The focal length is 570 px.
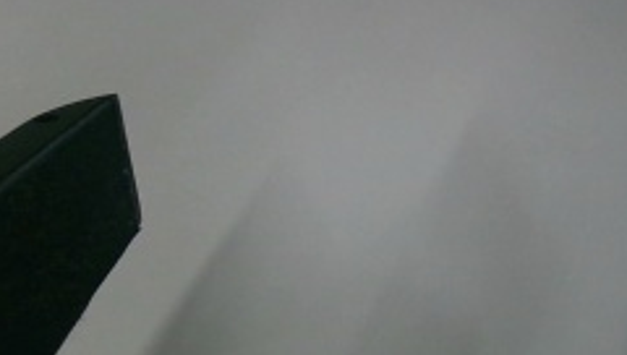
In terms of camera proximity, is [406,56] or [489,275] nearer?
[489,275]

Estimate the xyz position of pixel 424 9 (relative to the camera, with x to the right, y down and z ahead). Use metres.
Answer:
(0.034, -0.052, 0.169)

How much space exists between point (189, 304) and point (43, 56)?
8.0 centimetres

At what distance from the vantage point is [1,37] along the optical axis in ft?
0.521

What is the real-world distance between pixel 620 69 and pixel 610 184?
1.65 inches

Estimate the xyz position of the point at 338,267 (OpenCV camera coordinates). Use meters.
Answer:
(0.006, 0.020, 0.130)

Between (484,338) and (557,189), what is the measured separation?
1.74 inches

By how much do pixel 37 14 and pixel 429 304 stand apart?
0.131 meters

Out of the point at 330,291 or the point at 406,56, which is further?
the point at 406,56

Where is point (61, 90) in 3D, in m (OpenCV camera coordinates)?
(-0.064, -0.023, 0.151)

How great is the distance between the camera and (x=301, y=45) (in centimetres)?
16.0

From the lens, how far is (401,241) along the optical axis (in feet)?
0.437

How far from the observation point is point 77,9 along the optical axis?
0.164 metres

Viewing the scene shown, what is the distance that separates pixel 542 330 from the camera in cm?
12.4

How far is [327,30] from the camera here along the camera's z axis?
0.536 ft

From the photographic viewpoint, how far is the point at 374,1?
16.9 cm

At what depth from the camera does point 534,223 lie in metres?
0.136

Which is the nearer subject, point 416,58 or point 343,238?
point 343,238

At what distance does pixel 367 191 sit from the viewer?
139mm

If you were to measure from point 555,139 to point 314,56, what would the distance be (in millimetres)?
70

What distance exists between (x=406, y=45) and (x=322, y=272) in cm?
7.2
